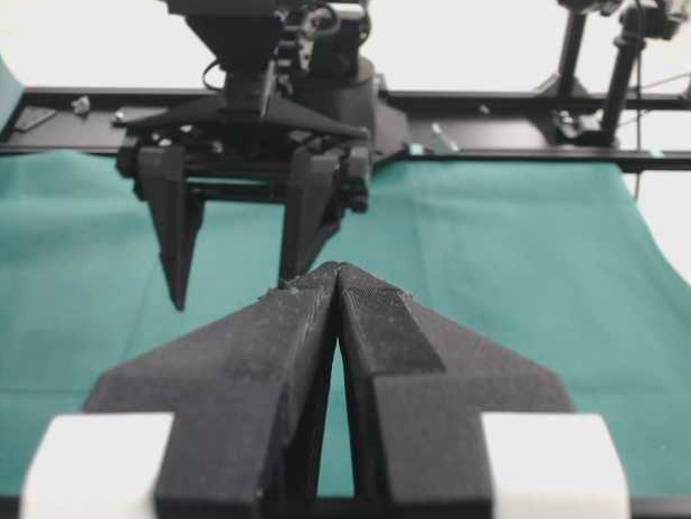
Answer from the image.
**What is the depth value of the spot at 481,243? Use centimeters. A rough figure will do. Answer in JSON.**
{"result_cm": 58}

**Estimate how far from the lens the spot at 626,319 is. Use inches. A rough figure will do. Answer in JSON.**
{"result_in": 20}

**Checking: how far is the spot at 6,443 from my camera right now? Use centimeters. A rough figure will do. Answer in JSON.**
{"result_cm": 41}

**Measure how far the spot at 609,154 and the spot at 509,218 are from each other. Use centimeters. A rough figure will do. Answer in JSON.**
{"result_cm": 15}

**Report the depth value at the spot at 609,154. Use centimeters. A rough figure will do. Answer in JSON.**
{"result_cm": 69}

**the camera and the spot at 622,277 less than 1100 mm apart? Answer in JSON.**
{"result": true}

